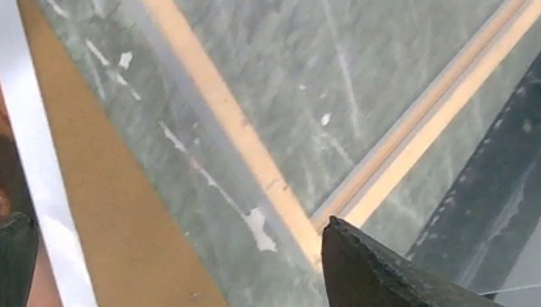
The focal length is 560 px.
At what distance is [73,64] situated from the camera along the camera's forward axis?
26.4 centimetres

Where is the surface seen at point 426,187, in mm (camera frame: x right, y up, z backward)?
(116, -26, -441)

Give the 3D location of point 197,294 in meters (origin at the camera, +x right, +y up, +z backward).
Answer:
(-0.042, -0.081, -0.321)

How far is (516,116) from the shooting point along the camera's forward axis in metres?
0.500

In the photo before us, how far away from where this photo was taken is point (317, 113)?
36.6cm

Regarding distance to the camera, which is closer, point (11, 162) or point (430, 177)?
point (11, 162)

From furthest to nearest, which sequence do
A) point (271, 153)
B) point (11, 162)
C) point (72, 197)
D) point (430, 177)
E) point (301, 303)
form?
1. point (430, 177)
2. point (301, 303)
3. point (271, 153)
4. point (72, 197)
5. point (11, 162)

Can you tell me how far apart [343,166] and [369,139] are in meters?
0.029

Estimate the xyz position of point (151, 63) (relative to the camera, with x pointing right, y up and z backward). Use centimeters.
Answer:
(-6.2, 4.7, -29.0)

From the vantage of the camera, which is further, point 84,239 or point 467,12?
point 467,12

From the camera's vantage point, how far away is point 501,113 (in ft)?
1.602

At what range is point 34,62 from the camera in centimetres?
24.8

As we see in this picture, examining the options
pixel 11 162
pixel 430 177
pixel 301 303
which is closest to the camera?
pixel 11 162

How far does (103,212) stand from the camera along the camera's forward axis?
27.9 centimetres

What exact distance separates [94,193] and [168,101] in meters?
0.064

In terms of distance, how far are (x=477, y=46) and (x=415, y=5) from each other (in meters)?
0.075

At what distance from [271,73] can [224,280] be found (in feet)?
0.413

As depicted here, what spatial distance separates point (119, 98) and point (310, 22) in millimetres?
135

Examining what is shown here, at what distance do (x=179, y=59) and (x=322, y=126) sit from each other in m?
0.113

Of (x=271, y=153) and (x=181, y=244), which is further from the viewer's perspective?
(x=271, y=153)

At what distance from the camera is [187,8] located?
0.982 feet

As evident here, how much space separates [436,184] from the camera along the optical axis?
17.57 inches

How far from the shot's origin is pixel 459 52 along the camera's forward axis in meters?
0.447
